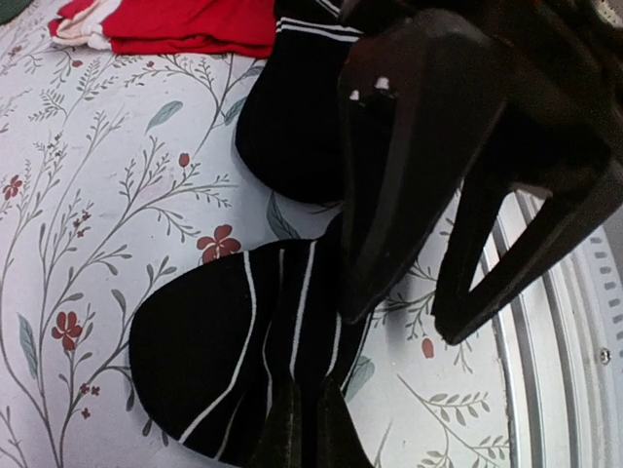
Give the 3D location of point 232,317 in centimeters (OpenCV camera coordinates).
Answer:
(-2.6, 3.0, 10.7)

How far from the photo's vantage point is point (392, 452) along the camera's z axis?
10.4 centimetres

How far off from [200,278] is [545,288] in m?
0.169

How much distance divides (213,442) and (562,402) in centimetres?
16.2

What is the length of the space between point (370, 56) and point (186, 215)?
96 millimetres

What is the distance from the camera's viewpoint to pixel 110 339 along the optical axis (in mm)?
106

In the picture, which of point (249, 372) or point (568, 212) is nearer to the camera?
point (568, 212)

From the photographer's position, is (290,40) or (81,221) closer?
(81,221)

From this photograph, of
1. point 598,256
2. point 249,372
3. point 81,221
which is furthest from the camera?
point 598,256

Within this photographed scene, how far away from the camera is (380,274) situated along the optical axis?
0.079 metres

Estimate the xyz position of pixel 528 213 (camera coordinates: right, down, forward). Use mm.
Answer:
(128, -9, 165)

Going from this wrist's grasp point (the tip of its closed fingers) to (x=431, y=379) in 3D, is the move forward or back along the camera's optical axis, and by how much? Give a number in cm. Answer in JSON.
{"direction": "forward", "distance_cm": 2.5}

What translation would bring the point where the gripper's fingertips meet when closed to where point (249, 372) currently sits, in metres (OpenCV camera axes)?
(-0.020, -0.005, 0.006)

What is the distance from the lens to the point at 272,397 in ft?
0.310

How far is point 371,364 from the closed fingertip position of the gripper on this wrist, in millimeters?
34

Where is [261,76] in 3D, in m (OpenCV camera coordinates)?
(-0.026, -0.085, 0.170)

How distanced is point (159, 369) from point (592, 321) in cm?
21.8

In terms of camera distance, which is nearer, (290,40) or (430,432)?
(430,432)

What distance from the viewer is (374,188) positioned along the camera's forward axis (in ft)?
0.323

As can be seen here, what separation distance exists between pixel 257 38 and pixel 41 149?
145mm

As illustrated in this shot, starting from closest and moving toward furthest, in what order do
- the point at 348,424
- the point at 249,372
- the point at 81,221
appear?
the point at 348,424 → the point at 249,372 → the point at 81,221

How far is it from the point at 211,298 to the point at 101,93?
14.6 cm

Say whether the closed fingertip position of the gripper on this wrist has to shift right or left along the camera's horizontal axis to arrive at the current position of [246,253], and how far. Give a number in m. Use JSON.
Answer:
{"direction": "left", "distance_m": 0.023}

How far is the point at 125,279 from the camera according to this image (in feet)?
0.386

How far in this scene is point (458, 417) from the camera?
0.112 m

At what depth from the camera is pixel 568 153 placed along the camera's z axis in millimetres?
75

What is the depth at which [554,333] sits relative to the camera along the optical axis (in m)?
0.133
